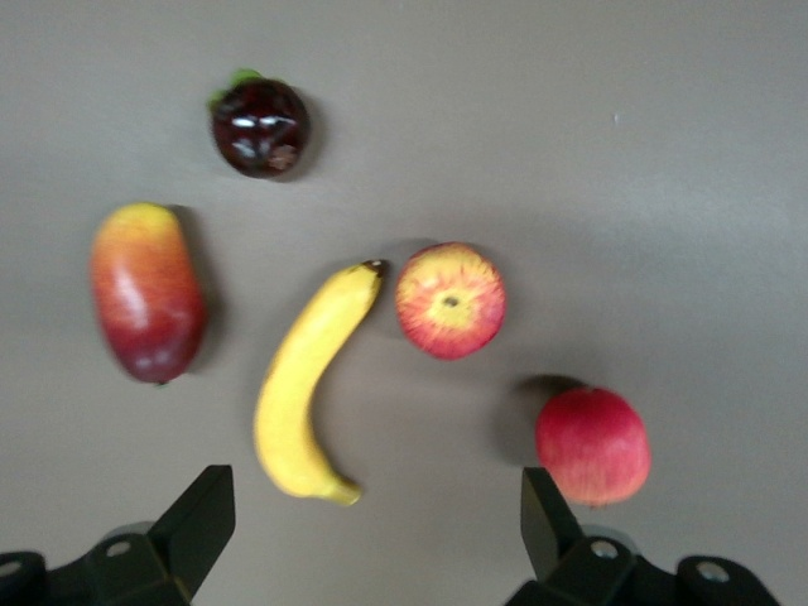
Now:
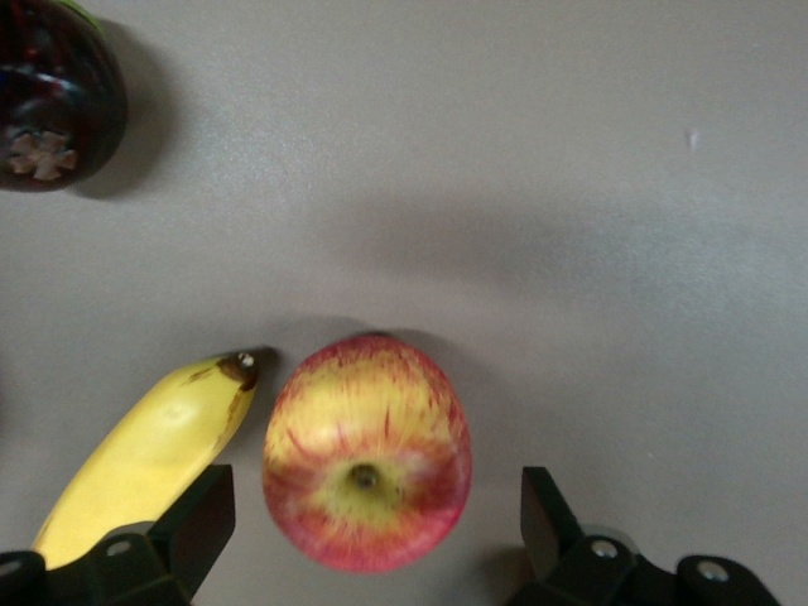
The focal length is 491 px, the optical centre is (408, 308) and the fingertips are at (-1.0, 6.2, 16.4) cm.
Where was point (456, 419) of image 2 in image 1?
[495, 272]
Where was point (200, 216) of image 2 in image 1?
[341, 186]
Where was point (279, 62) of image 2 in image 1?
[381, 99]
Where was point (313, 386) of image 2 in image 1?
[423, 259]
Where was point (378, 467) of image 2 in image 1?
[457, 297]
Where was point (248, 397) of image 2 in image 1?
[379, 281]
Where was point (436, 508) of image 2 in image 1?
[488, 316]
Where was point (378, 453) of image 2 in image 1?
[459, 285]
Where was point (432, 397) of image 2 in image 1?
[483, 260]
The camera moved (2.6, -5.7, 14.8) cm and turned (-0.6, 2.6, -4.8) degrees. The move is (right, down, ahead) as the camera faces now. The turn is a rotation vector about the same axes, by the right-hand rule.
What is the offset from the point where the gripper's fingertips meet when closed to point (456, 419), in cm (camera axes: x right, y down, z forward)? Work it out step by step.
In image 1: (495, 272)
Lens distortion: small
With the camera's turn undone = (495, 272) rotated by (0.6, -2.6, 4.8) degrees = (475, 274)
Parallax in y = 274 − 419 = -145 px
Pixels from centre = 274 − 308 = -34 px
Depth = (focal length × move down − pixels from centre × move ahead) ÷ parallax = (491 × (-5.7) − (-34) × 14.8) ÷ (-145) = (-2798.7 − (-503.2)) ÷ (-145) = -2295.5 ÷ (-145) = 15.8 cm
Right of the camera = (x − centre x) × depth ÷ focal length = (456 − 408) × 15.8 ÷ 491 = 1.5 cm
Down from the camera = (y − centre y) × depth ÷ focal length = (419 − 308) × 15.8 ÷ 491 = 3.6 cm
Offset = (right, down, depth) − fingertips = (1.5, 3.6, 15.8) − (-1.0, 6.2, 16.4) = (2.5, -2.6, -0.6) cm
Is that point where the fingertips would close? no
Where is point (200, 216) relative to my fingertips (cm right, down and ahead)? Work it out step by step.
In image 1: (341, 186)
Lens distortion: small
With the camera's turn undone = (341, 186) rotated by (0.6, -2.6, 4.8) degrees = (329, 174)
Parallax in x = 329 − 200 = 129 px
Pixels from centre = 329 − 408 = -79 px
Depth = (focal length × move right − pixels from centre × move ahead) ÷ parallax = (491 × 2.6 − (-79) × 14.8) ÷ 129 = (1276.6 − (-1169.2)) ÷ 129 = 2445.8 ÷ 129 = 19.0 cm
Right of the camera = (x − centre x) × depth ÷ focal length = (200 − 408) × 19.0 ÷ 491 = -8.0 cm
Down from the camera = (y − centre y) × depth ÷ focal length = (216 − 308) × 19.0 ÷ 491 = -3.6 cm
Offset = (right, down, depth) − fingertips = (-8.0, -3.6, 19.0) − (-1.0, 6.2, 16.4) = (-7.0, -9.8, 2.6) cm
Is that point where the fingertips would close? no
